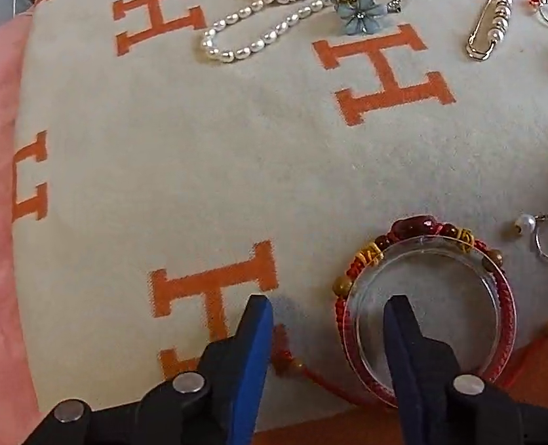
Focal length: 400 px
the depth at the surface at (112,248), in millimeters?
~146 mm.
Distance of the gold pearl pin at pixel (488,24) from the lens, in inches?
~5.9 in.
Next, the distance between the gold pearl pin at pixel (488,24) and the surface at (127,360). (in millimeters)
~205 mm.
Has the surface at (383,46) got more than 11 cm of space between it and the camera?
Yep.
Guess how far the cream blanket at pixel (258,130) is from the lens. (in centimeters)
~15.0 cm.
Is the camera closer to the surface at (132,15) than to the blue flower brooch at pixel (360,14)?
Nope.
